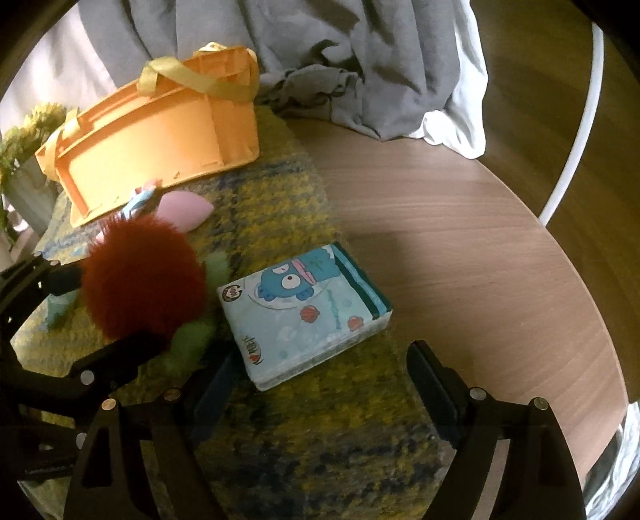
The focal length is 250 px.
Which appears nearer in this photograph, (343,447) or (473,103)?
(343,447)

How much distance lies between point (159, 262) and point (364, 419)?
0.397ft

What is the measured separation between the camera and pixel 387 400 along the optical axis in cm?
10.7

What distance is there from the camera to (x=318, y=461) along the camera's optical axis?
89mm

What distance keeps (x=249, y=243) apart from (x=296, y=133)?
24.9 centimetres

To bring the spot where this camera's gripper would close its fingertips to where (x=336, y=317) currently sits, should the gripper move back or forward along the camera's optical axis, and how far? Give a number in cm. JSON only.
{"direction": "back", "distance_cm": 2.4}

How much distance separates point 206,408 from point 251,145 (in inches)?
10.28

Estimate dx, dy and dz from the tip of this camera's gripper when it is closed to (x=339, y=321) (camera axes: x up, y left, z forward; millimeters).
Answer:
(16, -5, -25)

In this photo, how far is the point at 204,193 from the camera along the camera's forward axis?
22.4cm

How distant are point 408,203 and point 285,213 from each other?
113mm

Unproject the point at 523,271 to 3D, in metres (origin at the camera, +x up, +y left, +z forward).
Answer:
(0.003, -0.173, 0.162)

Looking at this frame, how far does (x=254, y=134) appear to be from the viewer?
24.5 centimetres

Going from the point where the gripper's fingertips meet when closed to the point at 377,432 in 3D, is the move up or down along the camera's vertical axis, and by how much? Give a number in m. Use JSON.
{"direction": "down", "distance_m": 0.038}

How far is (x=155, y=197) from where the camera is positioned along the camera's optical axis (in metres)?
0.21

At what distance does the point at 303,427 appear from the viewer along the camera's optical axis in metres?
0.10

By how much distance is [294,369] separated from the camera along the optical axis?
0.320 feet

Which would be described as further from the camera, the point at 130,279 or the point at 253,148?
the point at 253,148

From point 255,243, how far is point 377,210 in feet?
0.35

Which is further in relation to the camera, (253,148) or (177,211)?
(253,148)

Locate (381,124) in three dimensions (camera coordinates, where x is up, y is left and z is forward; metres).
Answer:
(0.216, -0.082, 0.300)

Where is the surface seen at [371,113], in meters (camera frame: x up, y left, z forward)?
(0.242, -0.071, 0.308)

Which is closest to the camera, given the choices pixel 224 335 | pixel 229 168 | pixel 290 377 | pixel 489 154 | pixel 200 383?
pixel 200 383

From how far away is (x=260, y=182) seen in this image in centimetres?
22.9

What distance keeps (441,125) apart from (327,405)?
0.39m

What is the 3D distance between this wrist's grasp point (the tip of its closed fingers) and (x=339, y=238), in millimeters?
79

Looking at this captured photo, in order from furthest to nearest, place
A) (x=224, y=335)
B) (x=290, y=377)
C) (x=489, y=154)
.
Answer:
1. (x=489, y=154)
2. (x=224, y=335)
3. (x=290, y=377)

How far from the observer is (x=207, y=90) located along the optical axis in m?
0.16
